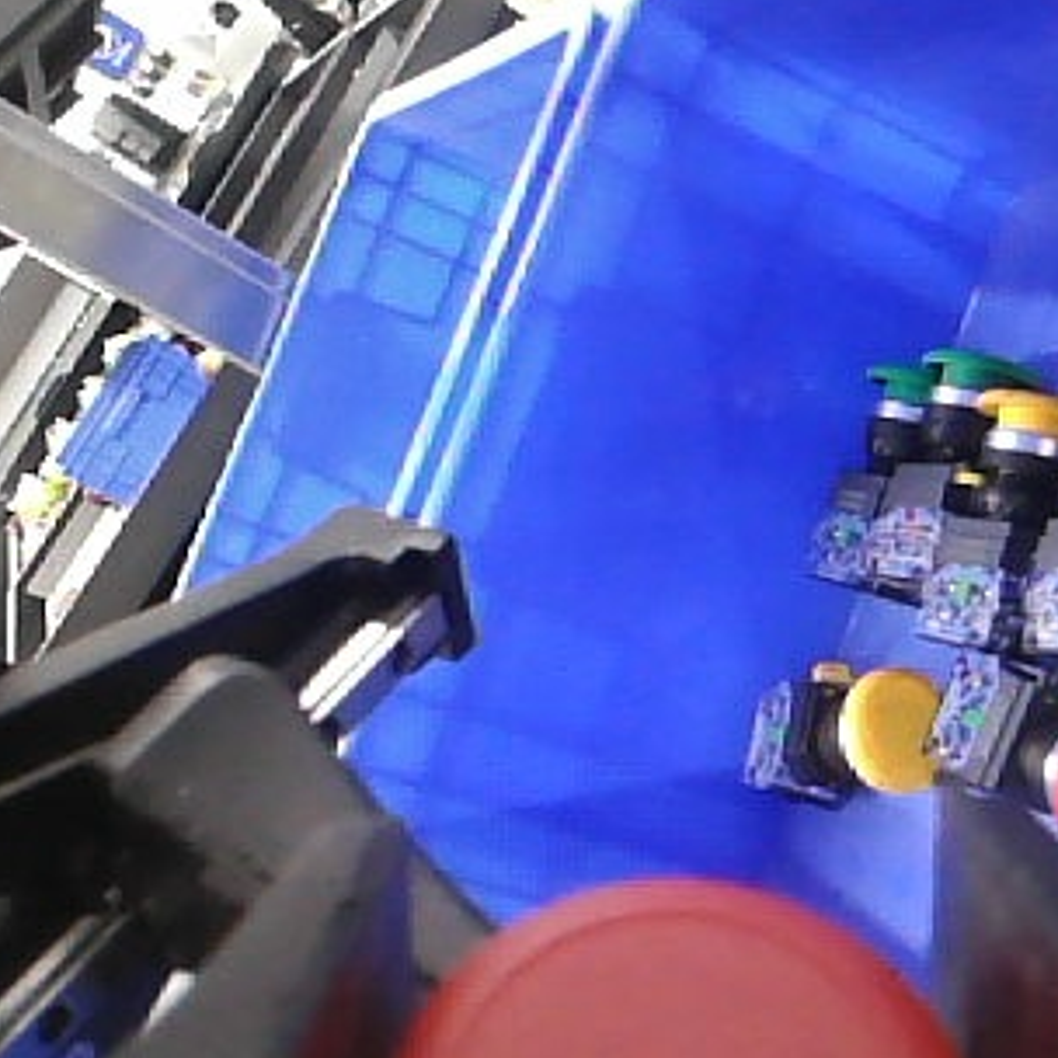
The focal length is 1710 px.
Query: Which side of the yellow-capped push button seen at (885,718) do I nudge, left or right, so it ends up farther from the middle of the image? Answer in JSON.
Result: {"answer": "left"}
Query: If the yellow-capped push button seen at (885,718) gets towed away from the middle of the image, which side goes first, right or left? Answer in JSON.
Result: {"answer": "right"}
